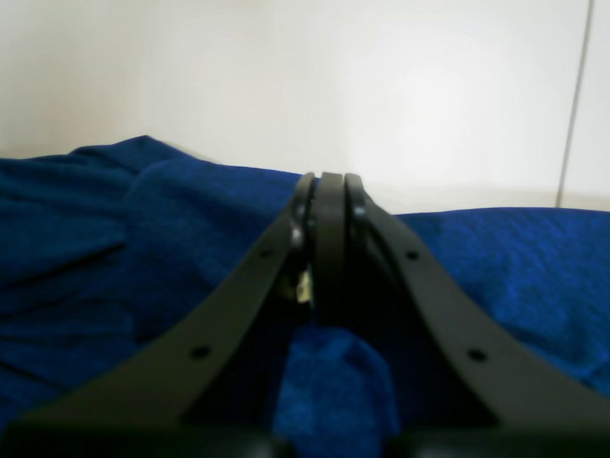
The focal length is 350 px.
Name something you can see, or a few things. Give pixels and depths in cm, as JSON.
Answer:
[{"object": "tabletop", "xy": [374, 83], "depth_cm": 15.2}]

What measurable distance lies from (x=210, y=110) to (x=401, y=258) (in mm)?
134

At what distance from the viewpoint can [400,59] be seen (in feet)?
0.484

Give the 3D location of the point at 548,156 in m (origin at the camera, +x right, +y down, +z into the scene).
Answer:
(0.101, -0.030, 0.136)

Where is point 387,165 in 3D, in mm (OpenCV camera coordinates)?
(37, -29, 155)

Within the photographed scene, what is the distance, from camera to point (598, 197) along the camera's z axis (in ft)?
0.437

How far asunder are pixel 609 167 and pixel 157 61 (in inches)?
8.27

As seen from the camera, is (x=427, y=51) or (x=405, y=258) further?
(x=427, y=51)

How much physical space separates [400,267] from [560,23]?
0.132m

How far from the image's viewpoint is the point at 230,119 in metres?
0.172

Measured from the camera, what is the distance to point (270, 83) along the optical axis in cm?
16.5

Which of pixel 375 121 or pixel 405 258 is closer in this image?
pixel 405 258

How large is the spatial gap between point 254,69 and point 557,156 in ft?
0.456

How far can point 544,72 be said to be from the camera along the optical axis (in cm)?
13.3

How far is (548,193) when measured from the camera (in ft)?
0.452

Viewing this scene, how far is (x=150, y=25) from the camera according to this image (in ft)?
0.580

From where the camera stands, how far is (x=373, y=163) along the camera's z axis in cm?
15.6
